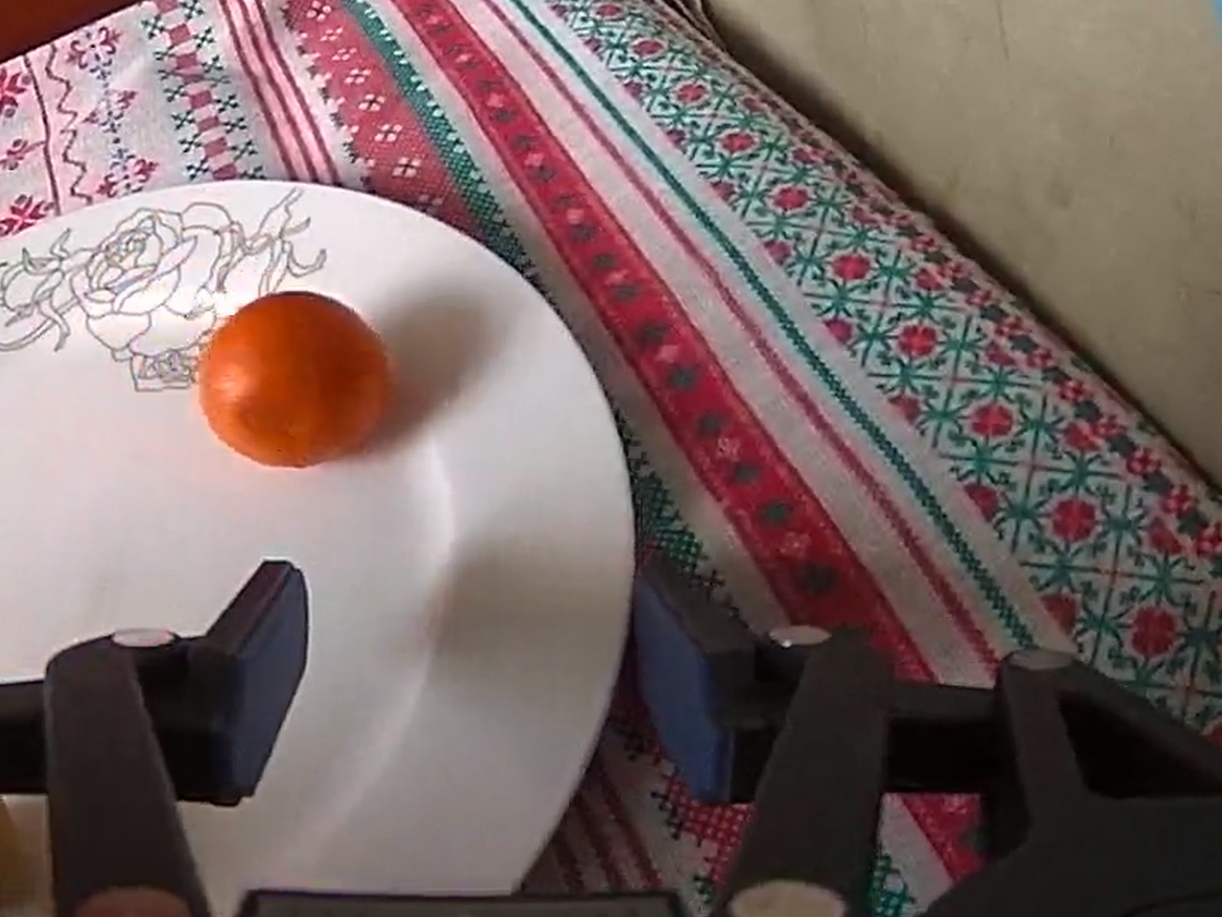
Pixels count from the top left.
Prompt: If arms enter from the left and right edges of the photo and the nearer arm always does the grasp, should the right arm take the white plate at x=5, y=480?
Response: no

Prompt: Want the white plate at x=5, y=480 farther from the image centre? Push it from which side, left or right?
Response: right

